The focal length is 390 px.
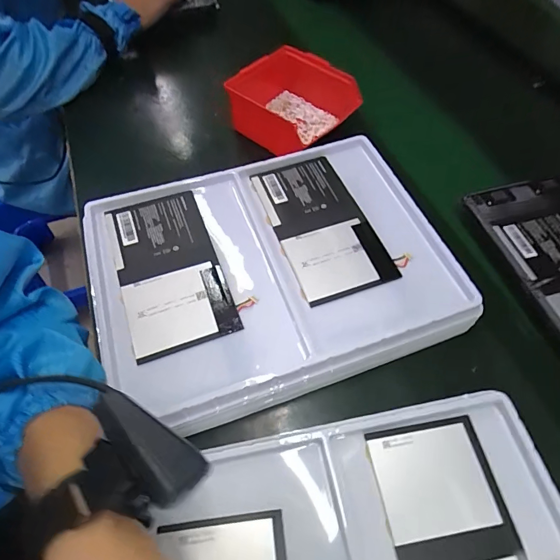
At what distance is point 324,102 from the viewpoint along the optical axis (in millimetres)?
536

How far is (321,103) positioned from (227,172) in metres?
0.203

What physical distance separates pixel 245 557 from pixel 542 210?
47.6 centimetres

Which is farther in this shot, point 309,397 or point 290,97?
point 290,97

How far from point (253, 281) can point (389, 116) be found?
819 mm

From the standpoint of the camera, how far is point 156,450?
212 millimetres

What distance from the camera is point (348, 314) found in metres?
0.343

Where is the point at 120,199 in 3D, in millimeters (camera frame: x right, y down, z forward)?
(-166, -84, 407)

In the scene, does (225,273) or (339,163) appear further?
(339,163)

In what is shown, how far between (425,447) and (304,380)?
0.359ft

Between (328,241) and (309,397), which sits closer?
(309,397)

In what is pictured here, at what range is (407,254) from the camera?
1.230ft

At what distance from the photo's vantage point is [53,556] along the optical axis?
0.602 feet

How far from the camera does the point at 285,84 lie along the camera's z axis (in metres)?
0.552

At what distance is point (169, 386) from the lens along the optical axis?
0.307 m

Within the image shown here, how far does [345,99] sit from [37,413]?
1.571 feet

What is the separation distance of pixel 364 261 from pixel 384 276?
0.024 meters

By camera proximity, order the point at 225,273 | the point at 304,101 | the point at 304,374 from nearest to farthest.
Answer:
1. the point at 304,374
2. the point at 225,273
3. the point at 304,101

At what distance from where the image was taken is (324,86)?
0.519 m

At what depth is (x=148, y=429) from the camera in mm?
217

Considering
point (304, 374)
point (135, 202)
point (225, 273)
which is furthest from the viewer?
point (135, 202)

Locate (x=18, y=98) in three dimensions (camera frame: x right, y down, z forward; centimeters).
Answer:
(-34.3, -23.7, 51.2)

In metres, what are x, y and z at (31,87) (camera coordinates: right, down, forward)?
(-0.327, -0.253, 0.513)
